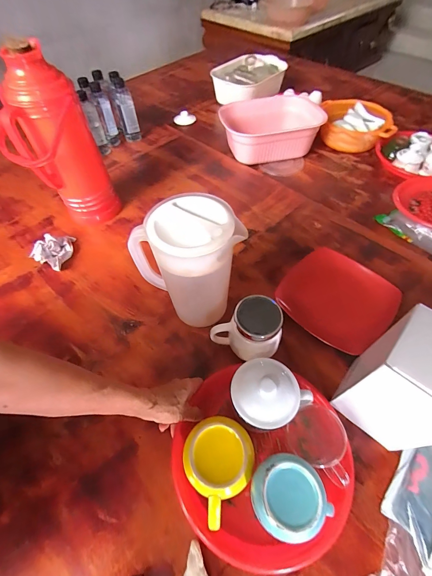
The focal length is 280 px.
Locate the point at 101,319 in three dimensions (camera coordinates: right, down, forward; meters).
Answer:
(-0.233, 0.064, 0.567)

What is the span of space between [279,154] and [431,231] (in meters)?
0.471

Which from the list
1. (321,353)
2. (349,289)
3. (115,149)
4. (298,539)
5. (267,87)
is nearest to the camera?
(298,539)

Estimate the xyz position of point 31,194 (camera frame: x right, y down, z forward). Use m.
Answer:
(-0.542, -0.274, 0.819)

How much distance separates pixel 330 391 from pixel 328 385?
0.42 inches

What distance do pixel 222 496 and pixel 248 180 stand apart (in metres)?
0.776

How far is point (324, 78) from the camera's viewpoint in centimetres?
128.7

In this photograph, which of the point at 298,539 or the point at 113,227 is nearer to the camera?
the point at 298,539

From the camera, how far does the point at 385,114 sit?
0.906m

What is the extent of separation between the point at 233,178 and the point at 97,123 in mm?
461

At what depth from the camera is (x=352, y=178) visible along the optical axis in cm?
84.3

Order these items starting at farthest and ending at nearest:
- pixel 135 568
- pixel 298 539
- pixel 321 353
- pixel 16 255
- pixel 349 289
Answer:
pixel 16 255
pixel 349 289
pixel 321 353
pixel 135 568
pixel 298 539

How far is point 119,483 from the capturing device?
413mm

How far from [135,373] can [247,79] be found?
3.811 ft

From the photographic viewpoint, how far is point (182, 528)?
0.373 metres

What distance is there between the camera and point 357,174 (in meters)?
0.859

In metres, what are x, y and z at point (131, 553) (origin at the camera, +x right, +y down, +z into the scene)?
(-0.112, 0.353, 0.370)

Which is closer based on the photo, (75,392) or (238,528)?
(75,392)

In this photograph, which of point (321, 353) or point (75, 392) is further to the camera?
point (321, 353)

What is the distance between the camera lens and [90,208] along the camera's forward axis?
0.697m

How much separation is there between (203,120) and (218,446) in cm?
111.1

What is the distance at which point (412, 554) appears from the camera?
14.09 inches

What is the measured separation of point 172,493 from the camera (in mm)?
397
